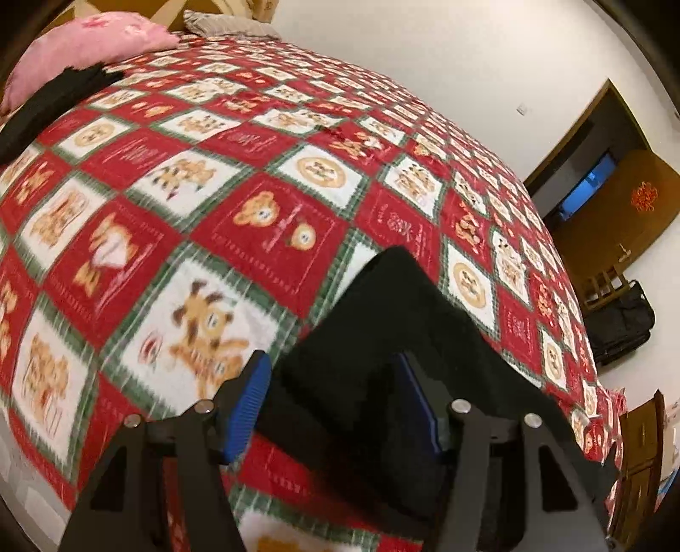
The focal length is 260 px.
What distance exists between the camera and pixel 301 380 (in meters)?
0.119

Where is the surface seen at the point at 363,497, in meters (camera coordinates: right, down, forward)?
(0.016, 0.106, 0.101)

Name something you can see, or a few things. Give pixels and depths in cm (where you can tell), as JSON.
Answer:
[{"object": "pink pillow", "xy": [85, 51]}, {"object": "wooden door", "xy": [629, 200]}, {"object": "black bag", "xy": [621, 323]}, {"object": "black cloth", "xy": [51, 106]}, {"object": "bedspread", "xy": [255, 170], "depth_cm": 19.2}]

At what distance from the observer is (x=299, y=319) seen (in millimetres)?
140

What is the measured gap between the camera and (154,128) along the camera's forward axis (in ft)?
0.600

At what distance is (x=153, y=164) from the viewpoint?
0.159 m

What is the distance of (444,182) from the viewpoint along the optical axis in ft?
1.123

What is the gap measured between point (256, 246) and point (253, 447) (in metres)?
0.112

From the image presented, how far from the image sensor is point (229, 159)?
0.190 meters

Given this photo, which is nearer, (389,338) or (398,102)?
(389,338)

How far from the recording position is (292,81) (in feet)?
1.330

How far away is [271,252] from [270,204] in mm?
45

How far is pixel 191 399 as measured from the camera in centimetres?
10.0

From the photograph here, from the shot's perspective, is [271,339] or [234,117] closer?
[271,339]

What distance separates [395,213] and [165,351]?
21.6cm

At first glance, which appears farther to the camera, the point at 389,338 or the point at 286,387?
the point at 389,338

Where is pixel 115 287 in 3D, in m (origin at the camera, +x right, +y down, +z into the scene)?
(-0.117, -0.001, 0.105)
